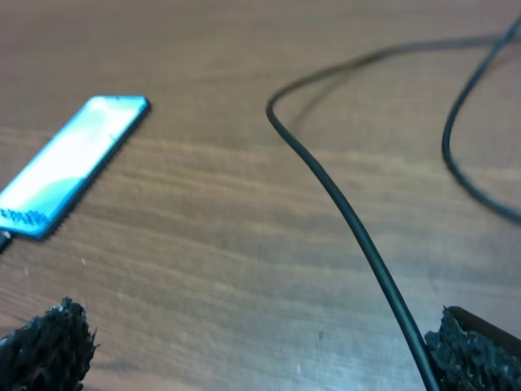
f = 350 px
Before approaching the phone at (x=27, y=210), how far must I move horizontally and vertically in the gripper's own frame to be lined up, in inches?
left by 7.3 inches, down by 2.0 inches
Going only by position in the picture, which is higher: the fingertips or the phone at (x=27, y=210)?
the phone at (x=27, y=210)
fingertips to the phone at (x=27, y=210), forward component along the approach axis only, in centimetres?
16.3 centimetres
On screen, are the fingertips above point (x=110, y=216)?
no
